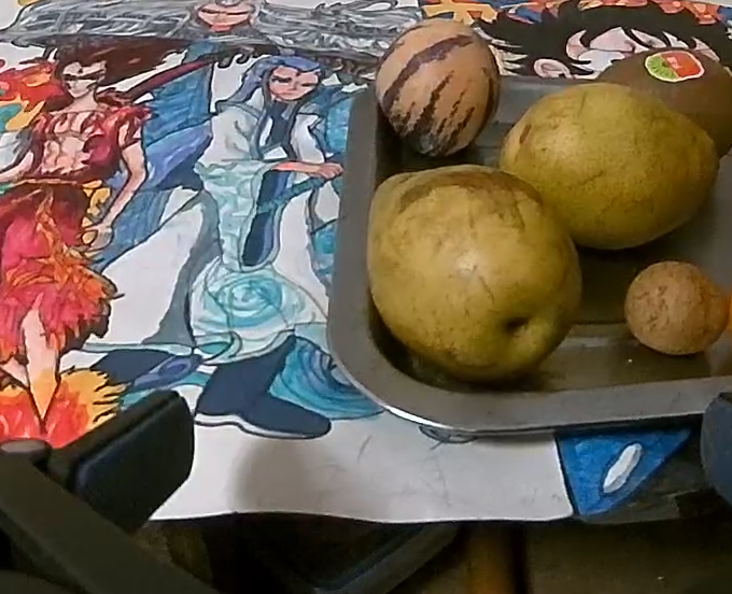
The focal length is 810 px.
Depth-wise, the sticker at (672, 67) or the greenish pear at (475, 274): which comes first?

Looks like the greenish pear.

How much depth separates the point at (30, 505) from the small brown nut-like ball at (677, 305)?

By about 12.3 cm.

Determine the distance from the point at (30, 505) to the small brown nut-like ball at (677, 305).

I get 17.3 cm.

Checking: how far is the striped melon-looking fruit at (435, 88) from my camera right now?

Looks like 28.5 cm.

